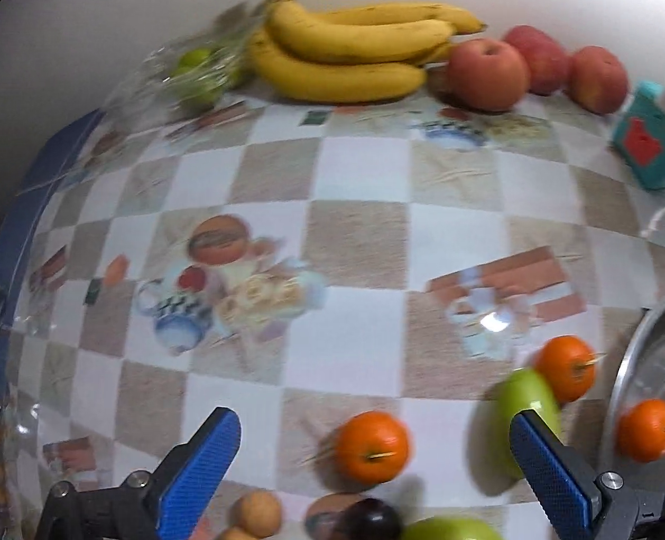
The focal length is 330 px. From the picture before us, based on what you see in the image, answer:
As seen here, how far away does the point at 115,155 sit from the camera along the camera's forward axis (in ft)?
1.004

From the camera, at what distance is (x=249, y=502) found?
0.428ft

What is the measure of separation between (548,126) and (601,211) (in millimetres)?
95

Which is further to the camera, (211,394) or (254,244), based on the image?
(254,244)

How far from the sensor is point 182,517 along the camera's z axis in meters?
0.059

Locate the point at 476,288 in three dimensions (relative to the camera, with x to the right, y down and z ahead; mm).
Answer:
(84, 10, 177)

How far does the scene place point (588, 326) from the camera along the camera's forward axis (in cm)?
15.4

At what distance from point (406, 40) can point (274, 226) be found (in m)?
0.183

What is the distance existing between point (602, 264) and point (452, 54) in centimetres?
20.2

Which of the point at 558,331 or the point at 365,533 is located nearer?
the point at 365,533

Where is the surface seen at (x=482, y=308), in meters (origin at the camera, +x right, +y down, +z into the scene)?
(0.086, 0.021, 0.172)

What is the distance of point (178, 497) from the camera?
60 mm

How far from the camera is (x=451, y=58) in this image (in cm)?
21.7

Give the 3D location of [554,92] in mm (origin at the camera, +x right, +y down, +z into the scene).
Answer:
(226, -204, 251)

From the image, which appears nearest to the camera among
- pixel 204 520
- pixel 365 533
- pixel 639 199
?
pixel 365 533

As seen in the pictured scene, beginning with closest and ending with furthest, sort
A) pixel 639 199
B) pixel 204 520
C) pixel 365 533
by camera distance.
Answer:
1. pixel 365 533
2. pixel 204 520
3. pixel 639 199

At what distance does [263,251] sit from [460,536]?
7.75 inches

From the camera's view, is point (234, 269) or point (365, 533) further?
point (234, 269)

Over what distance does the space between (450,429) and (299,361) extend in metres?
0.091

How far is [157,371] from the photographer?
0.189 meters

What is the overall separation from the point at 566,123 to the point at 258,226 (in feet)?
0.947

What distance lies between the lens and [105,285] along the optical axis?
0.748 ft

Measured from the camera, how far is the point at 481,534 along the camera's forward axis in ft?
0.324
